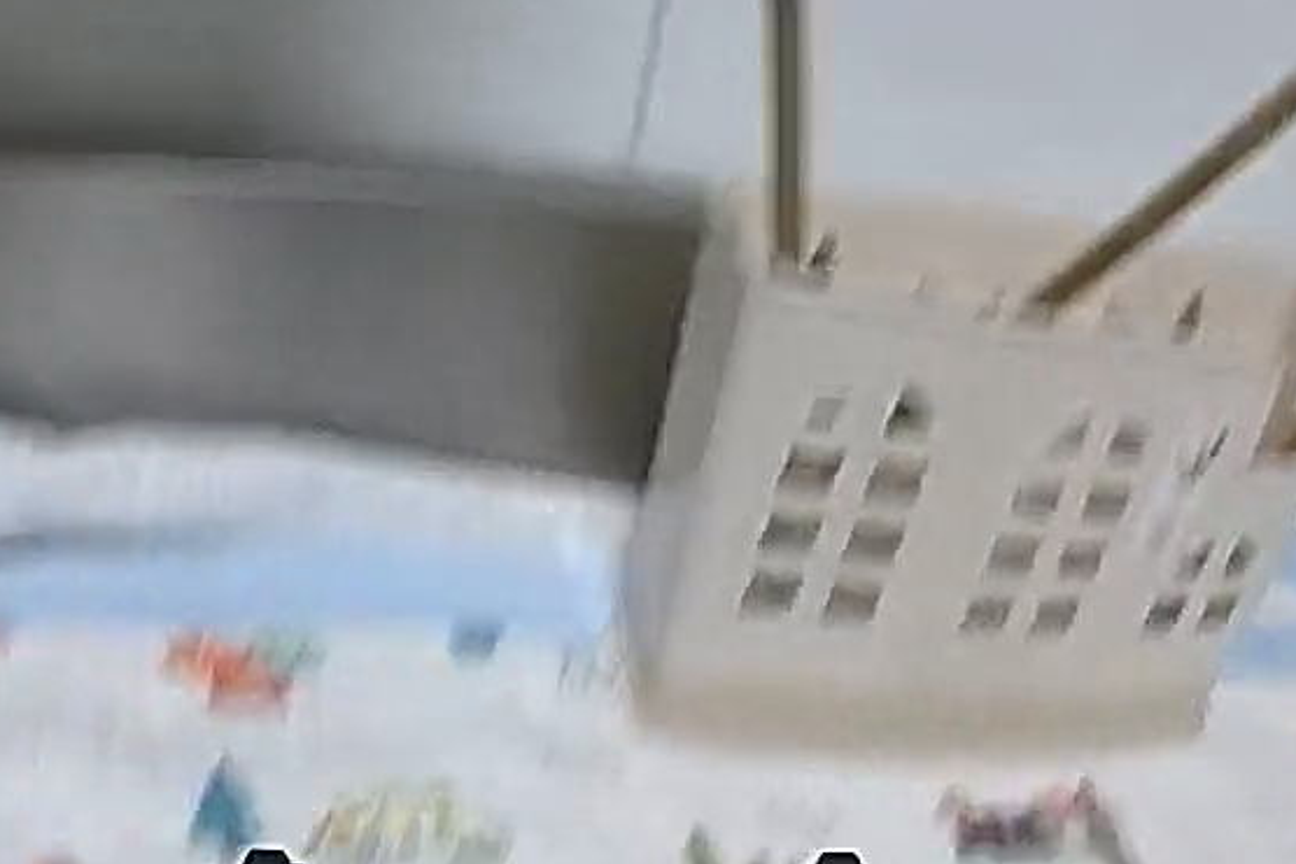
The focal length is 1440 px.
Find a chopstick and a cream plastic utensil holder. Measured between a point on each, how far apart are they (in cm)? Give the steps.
Chopstick: at (1099, 257), depth: about 31.1 cm
Cream plastic utensil holder: at (931, 508), depth: about 35.8 cm
Offset in the image plane: about 6.5 cm
Depth offset = 35.8 - 31.1 = 4.7 cm
Straight-line distance = sqrt(offset in the image plane^2 + depth offset^2) = sqrt(6.5^2 + 4.7^2) = 8.0 cm
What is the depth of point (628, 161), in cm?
44.7
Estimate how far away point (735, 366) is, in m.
0.337
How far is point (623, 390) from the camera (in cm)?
45.7
